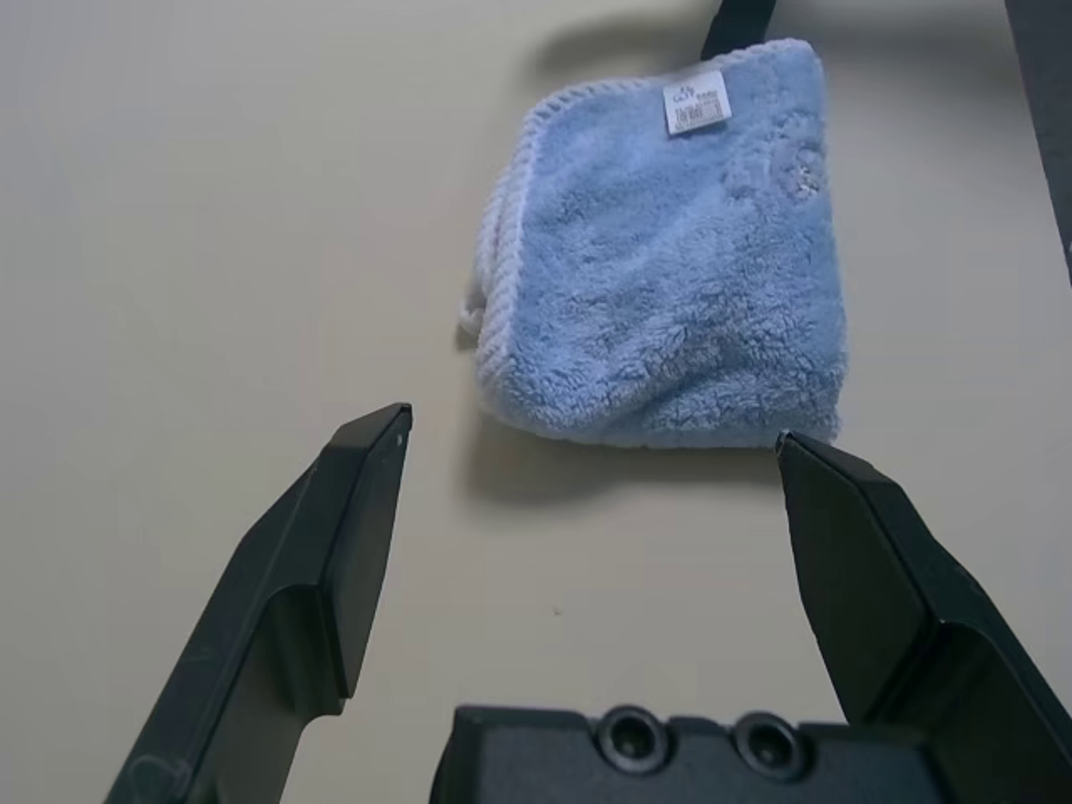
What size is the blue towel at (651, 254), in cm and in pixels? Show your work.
True size ≈ 13.8 cm
Opposite edges: (475, 270), (833, 238)
Size in the image = √((833 - 475)² + (270 - 238)²) = 359 px
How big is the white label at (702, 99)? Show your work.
True size ≈ 2.6 cm
Opposite edges: (665, 110), (726, 93)
Size in the image = √((726 - 665)² + (110 - 93)²) = 63 px
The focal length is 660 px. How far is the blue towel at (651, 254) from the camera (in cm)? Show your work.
Distance = focal length × true size / size in the image = 660 × 13.8 / 359 = 25.4 cm
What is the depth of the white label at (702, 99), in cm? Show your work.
Distance = focal length × true size / size in the image = 660 × 2.6 / 63 = 27.2 cm
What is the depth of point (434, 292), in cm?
28.2
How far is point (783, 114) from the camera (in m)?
0.264
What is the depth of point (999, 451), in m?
0.207
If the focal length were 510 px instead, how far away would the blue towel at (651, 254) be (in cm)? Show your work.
Distance = focal length × true size / size in the image = 510 × 13.8 / 359 = 19.6 cm
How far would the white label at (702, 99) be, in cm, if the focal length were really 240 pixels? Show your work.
Distance = focal length × true size / size in the image = 240 × 2.6 / 63 = 9.9 cm
